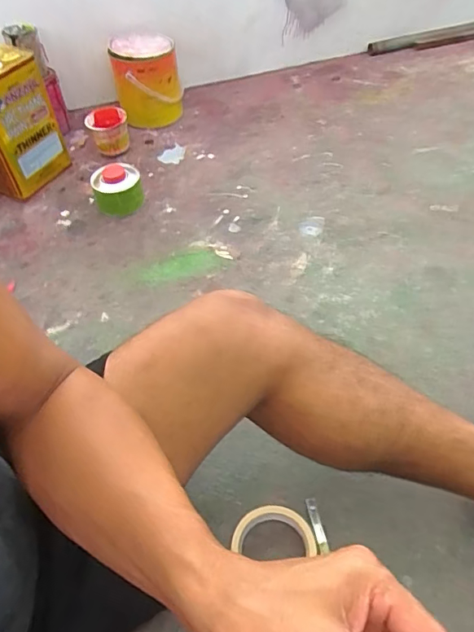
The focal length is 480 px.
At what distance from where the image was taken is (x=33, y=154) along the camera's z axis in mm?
1022

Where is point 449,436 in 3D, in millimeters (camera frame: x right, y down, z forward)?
(226, 129, 512)

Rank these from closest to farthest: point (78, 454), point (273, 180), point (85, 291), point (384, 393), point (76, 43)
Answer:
1. point (78, 454)
2. point (384, 393)
3. point (85, 291)
4. point (273, 180)
5. point (76, 43)

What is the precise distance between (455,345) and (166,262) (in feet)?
1.696

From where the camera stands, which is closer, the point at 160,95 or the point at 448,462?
the point at 448,462

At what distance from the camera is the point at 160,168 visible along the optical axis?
1092mm

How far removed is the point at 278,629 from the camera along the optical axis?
8.69 inches

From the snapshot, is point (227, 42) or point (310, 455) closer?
point (310, 455)

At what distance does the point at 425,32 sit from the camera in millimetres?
1337

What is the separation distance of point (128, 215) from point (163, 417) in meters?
0.629

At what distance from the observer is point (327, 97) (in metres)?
1.254

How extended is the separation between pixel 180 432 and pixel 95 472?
14.7 centimetres

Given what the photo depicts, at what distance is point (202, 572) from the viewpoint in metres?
0.255

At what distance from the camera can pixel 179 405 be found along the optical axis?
0.449 meters

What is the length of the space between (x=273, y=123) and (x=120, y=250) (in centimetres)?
53.3

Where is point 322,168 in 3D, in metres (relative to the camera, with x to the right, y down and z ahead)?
(0.187, -0.321, 1.046)

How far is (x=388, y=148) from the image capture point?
1.074 metres

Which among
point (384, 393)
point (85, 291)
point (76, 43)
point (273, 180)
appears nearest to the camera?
point (384, 393)

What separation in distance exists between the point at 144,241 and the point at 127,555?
2.389 feet

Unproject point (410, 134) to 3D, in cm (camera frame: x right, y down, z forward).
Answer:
(39.6, -41.5, 110.2)

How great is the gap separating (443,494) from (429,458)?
116 millimetres

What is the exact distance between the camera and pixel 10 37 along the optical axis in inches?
42.07
